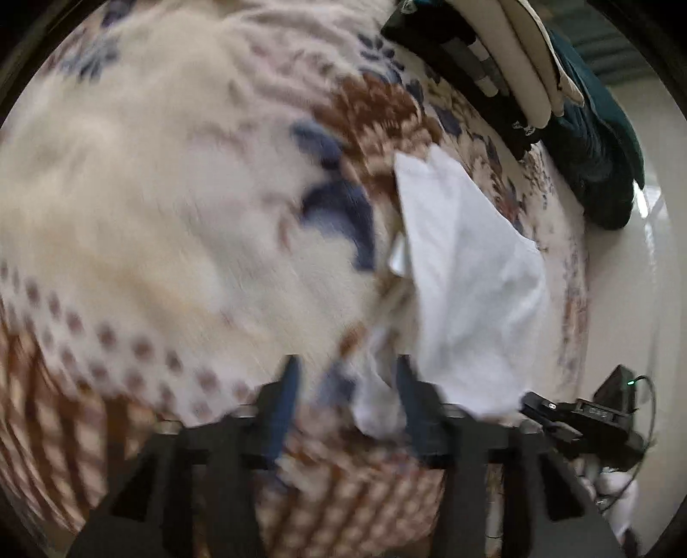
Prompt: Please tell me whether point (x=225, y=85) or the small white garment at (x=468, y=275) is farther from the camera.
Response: the small white garment at (x=468, y=275)

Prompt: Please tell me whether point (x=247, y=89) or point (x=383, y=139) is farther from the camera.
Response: point (x=383, y=139)

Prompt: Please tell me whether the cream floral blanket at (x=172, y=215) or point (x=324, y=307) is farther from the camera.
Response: point (x=324, y=307)

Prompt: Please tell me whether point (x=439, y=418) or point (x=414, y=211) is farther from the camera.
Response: point (x=414, y=211)

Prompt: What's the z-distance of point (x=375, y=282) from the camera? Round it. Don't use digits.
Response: seventeen centimetres

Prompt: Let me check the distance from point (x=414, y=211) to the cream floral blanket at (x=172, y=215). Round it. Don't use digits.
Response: fifteen centimetres

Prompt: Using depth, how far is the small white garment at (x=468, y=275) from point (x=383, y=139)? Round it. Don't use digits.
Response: thirteen centimetres

